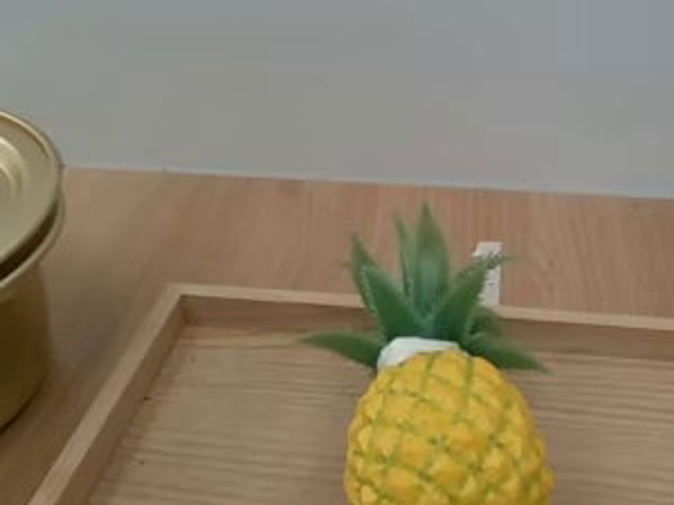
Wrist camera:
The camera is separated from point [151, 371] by 33.2 cm.
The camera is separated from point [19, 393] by 32.8 cm.
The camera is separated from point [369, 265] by 29.9 cm.
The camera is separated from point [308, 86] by 47.2 cm.
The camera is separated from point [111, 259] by 43.2 cm.
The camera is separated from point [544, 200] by 47.0 cm.
